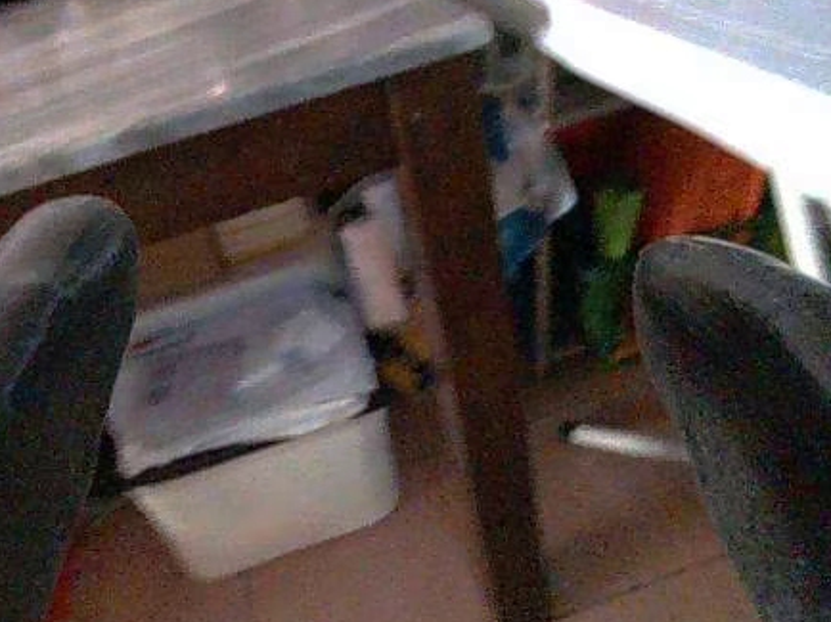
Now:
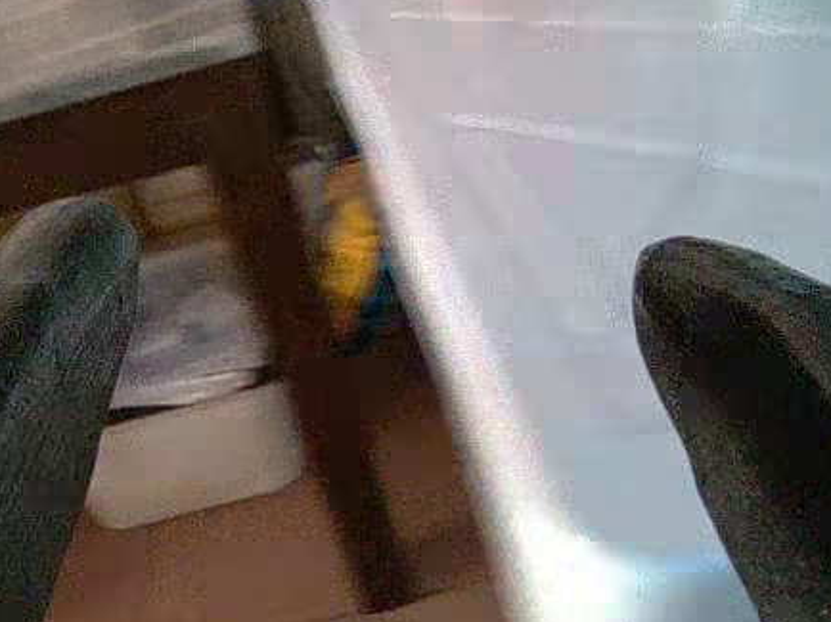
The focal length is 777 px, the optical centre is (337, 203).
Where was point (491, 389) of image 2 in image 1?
out of view
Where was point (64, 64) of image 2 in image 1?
[284, 63]
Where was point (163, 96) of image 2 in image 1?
[392, 93]
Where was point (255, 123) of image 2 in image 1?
[471, 120]
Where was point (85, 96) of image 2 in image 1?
[318, 94]
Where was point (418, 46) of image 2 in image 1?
[730, 19]
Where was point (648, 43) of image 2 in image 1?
out of view
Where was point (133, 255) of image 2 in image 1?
on the gripper
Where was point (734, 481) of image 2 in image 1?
on the gripper
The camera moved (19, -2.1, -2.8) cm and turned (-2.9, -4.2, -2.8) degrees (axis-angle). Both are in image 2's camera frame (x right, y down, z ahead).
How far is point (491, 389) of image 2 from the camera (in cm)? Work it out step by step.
In image 1: out of view, so can't triangulate
Depth ≈ 19.1 cm
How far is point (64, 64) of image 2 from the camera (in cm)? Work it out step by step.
In image 1: (284, 63)
Lens distortion: small
Corrected for the turn = (284, 63) rotated by (2.9, 4.2, 2.8) degrees = (349, 21)
Shift in x = 349 − 64 = 285 px
Pixels from centre = 349 − 337 = 12 px
Depth = (focal length × move right − pixels from centre × move ahead) / shift = (777 × 19 − 12 × (-2.8)) / 285 = (14763 − (-33.6)) / 285 = 14796.6 / 285 = 51.9 cm
